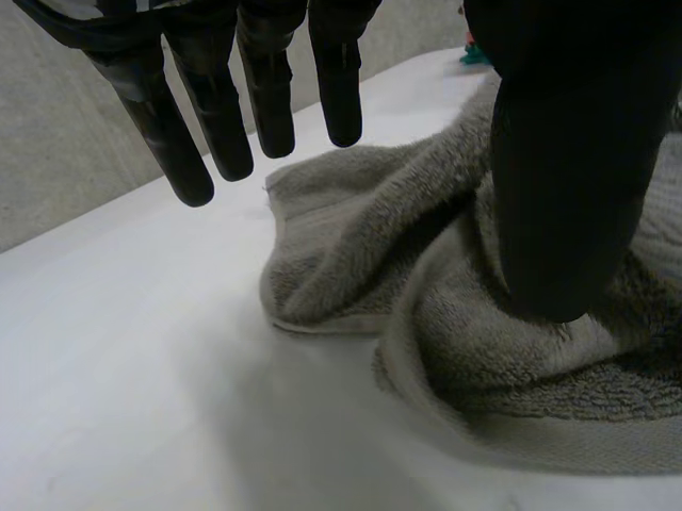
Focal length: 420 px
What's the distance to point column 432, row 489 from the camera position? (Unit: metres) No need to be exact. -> 0.14 m
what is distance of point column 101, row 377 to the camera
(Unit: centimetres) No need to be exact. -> 24 cm
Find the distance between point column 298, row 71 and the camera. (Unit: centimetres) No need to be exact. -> 75 cm
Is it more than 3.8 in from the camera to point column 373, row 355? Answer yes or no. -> Yes
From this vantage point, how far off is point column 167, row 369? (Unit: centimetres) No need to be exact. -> 23 cm
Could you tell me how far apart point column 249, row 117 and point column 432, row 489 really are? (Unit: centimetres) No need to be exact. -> 69 cm
